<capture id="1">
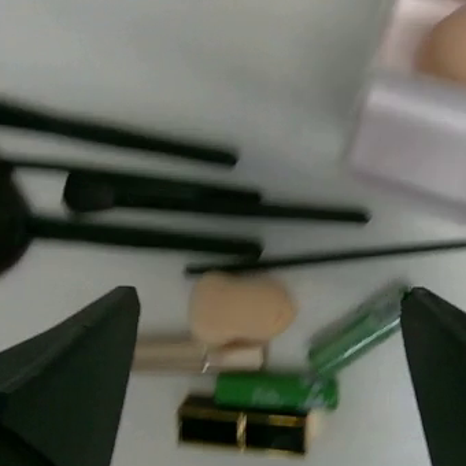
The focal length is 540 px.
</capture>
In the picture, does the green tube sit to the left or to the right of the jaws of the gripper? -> right
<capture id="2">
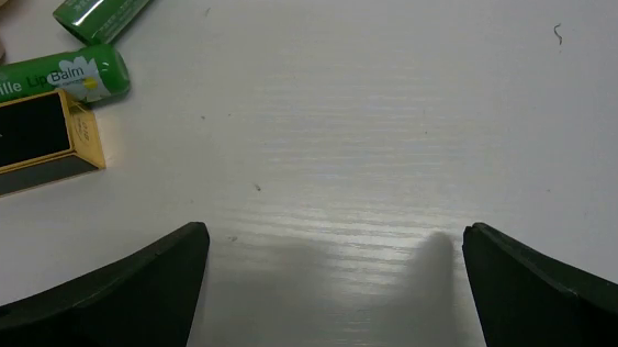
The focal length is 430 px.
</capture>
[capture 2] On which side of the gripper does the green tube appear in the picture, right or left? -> left
